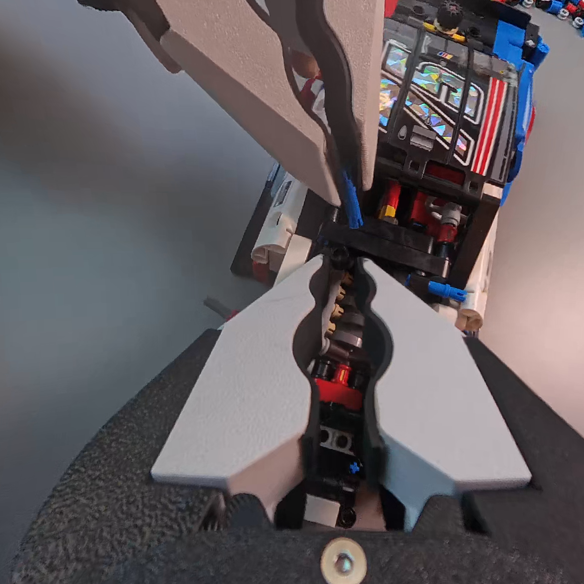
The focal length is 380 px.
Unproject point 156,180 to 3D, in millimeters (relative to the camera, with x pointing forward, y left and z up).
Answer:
(212, 68, 58)

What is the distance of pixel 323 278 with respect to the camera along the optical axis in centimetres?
12.1

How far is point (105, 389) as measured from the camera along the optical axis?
0.580ft

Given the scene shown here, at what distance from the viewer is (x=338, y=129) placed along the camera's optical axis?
0.12m

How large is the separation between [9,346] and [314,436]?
16.4 centimetres

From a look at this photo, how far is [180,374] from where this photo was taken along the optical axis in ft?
0.29

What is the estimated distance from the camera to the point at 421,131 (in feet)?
0.47

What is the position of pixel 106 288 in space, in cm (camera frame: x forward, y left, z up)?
(19.2, 8.3, 0.2)

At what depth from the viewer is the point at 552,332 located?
0.19 metres

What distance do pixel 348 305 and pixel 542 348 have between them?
0.395 feet

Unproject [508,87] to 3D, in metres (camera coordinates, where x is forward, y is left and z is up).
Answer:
(0.155, -0.094, 0.089)

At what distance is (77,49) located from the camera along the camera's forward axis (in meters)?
0.24

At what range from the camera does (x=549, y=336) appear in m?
0.19

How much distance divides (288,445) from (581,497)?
0.160 ft

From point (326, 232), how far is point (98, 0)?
0.301 feet

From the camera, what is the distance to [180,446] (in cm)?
7.2
